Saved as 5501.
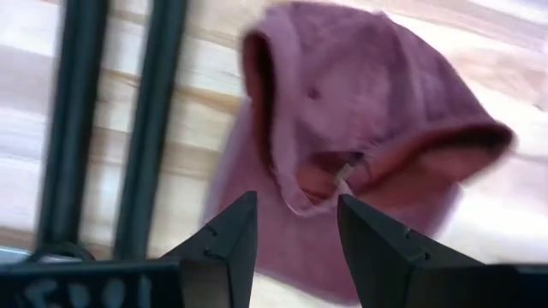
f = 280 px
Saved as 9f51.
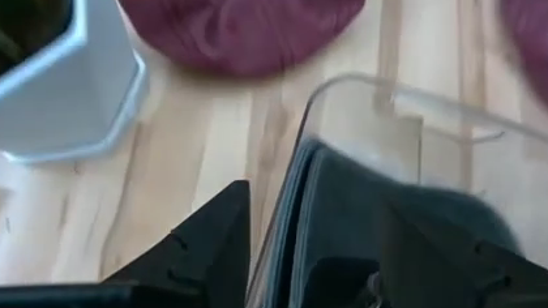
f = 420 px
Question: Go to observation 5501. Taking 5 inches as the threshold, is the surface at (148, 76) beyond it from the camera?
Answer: yes

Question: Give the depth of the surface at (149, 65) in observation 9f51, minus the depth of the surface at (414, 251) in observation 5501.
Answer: 12.2 inches

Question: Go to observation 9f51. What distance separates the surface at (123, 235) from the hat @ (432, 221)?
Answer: 11.9 inches

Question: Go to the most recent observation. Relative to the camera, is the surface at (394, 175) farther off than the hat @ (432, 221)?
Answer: yes

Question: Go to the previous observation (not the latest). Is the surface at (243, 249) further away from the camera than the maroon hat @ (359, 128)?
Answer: no

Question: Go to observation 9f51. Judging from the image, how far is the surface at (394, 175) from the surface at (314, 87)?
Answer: 4.1 inches

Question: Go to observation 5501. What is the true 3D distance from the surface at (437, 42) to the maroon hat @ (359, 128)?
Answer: 4.6 inches

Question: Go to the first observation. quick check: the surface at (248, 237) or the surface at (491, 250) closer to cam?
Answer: the surface at (248, 237)

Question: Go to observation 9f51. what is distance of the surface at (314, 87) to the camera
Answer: 14.8 inches

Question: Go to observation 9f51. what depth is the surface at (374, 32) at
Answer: 15.3 inches

